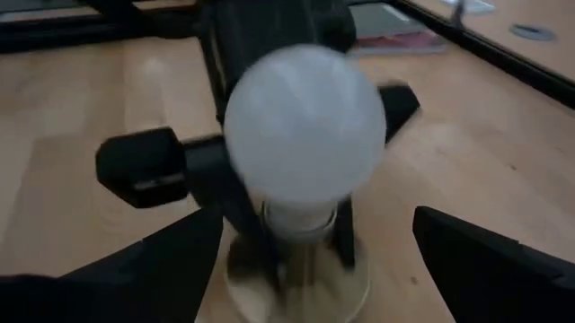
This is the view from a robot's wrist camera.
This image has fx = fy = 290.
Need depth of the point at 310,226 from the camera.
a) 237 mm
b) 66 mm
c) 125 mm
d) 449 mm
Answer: c)
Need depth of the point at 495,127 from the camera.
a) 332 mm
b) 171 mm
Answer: a)
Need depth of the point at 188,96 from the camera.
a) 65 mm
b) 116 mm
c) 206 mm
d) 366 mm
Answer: d)
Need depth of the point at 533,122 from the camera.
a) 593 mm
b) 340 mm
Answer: b)
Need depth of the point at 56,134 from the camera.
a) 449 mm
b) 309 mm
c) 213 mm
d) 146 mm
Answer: b)
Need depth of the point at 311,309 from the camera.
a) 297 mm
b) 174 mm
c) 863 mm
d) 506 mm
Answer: b)
